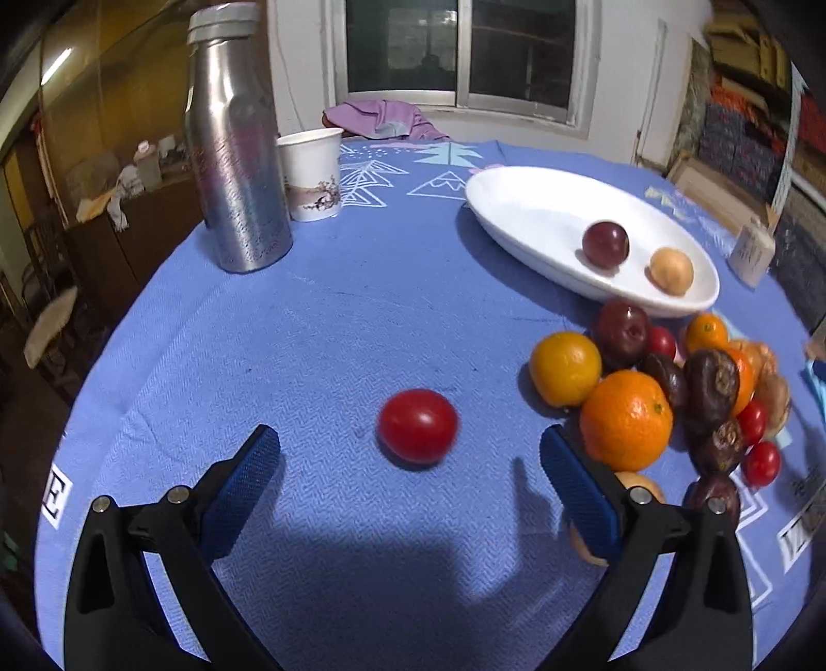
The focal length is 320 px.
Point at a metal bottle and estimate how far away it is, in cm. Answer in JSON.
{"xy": [231, 112], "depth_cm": 14.1}
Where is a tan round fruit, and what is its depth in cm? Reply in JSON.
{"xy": [629, 478], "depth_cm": 9.4}
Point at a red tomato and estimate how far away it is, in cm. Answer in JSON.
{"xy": [417, 422], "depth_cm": 11.5}
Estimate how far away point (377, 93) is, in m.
1.100
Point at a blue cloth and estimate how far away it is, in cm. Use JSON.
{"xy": [360, 562], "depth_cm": 9.8}
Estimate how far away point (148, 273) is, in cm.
92.7
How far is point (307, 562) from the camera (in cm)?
9.6
